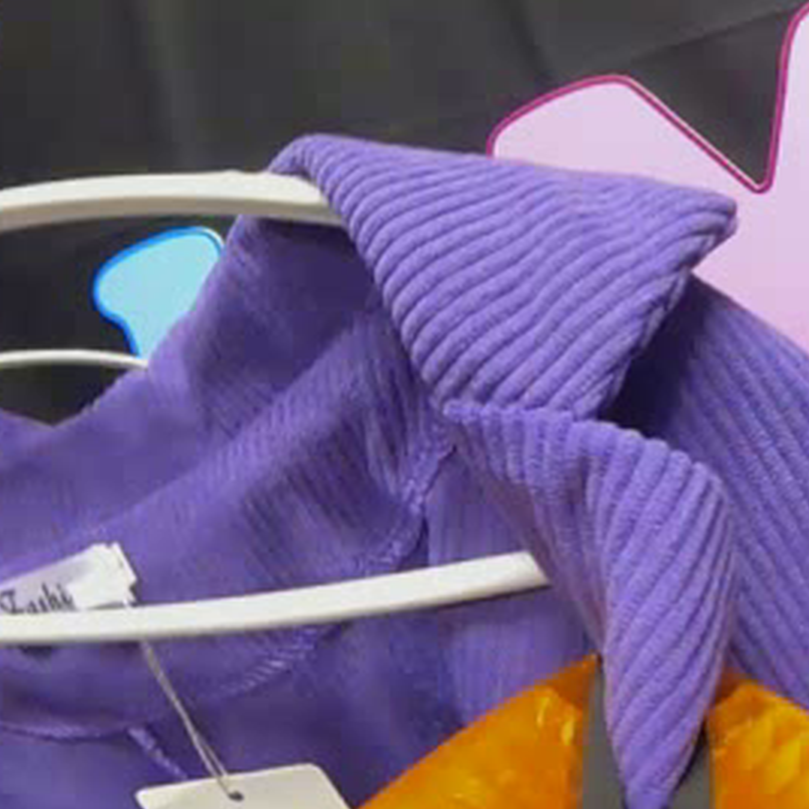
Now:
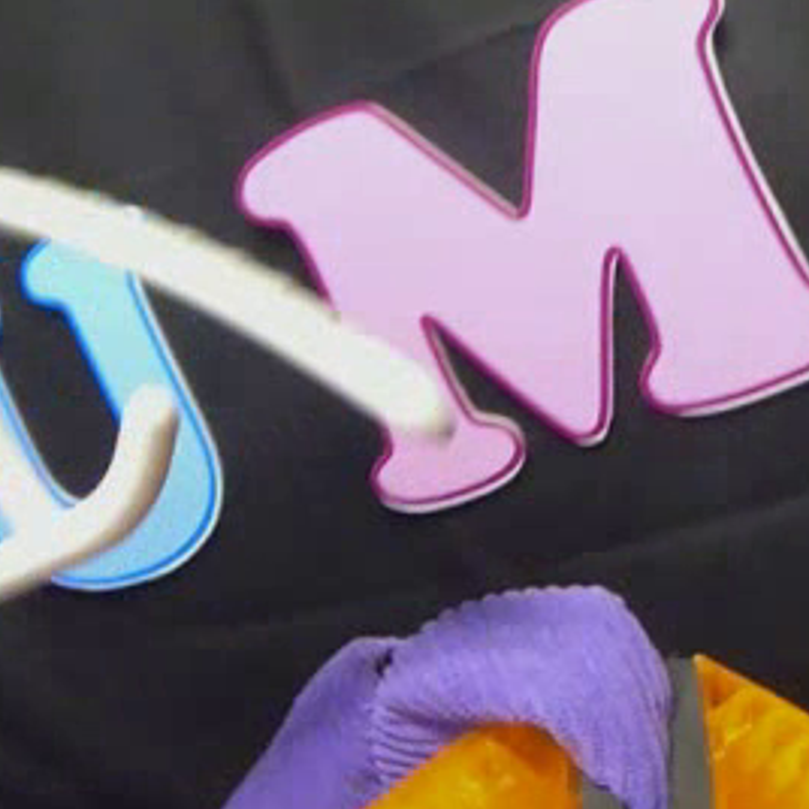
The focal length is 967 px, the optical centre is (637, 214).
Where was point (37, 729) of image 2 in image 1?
hidden
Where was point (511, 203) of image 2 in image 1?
[754, 178]
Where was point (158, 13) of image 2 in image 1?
out of view
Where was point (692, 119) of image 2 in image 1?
out of view
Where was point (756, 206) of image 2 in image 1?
out of view
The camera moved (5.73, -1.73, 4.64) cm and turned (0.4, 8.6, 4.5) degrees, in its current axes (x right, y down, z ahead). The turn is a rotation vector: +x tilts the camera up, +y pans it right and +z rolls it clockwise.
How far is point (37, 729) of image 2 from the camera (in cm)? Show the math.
In image 1: hidden, so can't triangulate
Estimated depth: about 62.8 cm
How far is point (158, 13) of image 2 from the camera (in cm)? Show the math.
In image 1: out of view, so can't triangulate
Estimated depth: about 62.6 cm
